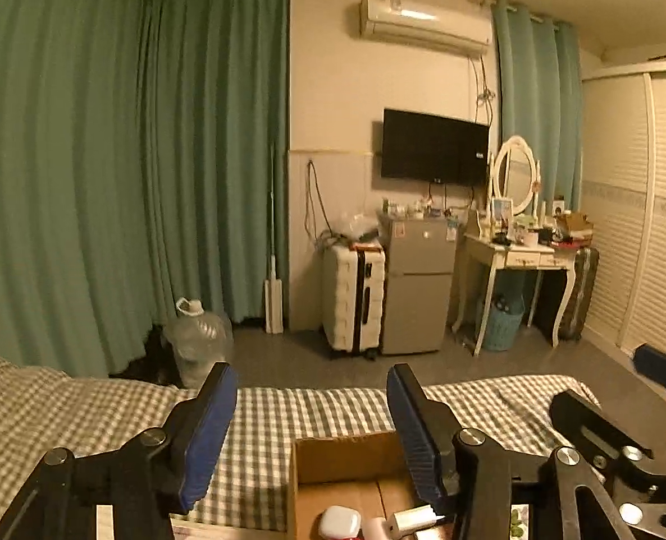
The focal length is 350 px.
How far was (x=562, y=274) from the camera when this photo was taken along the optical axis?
1966 millimetres

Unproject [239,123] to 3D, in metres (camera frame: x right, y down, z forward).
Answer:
(-0.553, -0.894, 1.913)

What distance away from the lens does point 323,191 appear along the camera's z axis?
204.9 centimetres

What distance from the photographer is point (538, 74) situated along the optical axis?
1.88 meters

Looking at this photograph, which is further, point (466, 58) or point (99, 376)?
point (466, 58)

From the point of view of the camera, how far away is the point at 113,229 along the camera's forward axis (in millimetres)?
1487

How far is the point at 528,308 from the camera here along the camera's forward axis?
2326 millimetres

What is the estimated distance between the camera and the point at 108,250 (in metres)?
1.44

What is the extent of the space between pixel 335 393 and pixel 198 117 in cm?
189.8

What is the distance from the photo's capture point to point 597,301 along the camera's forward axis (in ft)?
6.42

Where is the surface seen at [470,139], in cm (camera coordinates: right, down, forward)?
(88.2, -83.0, 196.6)

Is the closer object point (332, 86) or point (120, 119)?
point (120, 119)

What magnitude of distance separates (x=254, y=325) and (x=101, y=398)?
1843mm

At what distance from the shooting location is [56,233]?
3.305 feet

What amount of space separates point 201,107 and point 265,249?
38.97 inches

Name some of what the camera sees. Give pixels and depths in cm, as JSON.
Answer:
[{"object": "white rounded case", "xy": [340, 523], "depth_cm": 32.7}, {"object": "white block", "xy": [414, 520], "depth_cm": 31.4}, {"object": "bed", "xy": [42, 421], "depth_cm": 37.9}, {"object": "open cardboard box", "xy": [351, 452], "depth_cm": 37.3}]

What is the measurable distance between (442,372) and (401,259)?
66.2 centimetres

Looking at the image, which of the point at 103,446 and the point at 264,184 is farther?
the point at 264,184
